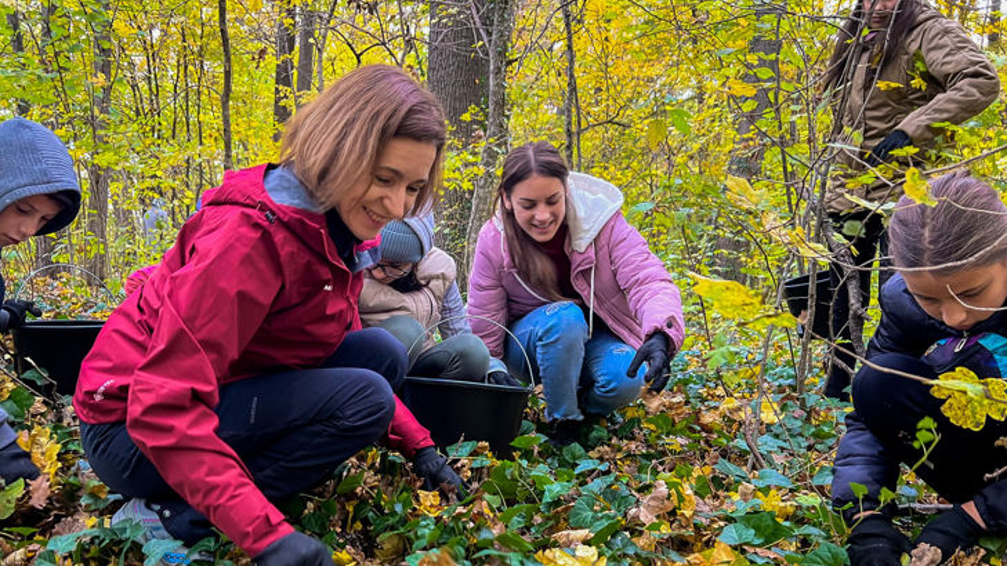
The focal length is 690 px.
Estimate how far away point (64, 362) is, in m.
2.600
